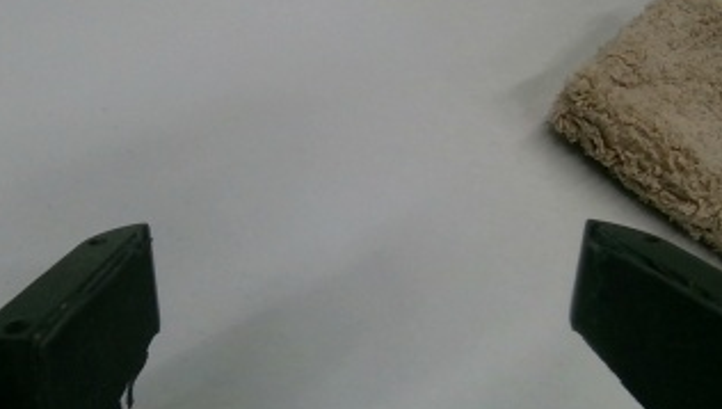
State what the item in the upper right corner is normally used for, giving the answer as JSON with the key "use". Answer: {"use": "wiping, drying or cleaning"}
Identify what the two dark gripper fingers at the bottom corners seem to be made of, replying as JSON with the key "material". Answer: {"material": "plastic or rubber"}
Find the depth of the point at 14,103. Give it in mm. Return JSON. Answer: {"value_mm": 158}
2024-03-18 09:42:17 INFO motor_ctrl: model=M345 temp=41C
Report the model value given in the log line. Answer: The model is M345.
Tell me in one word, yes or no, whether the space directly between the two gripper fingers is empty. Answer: Yes
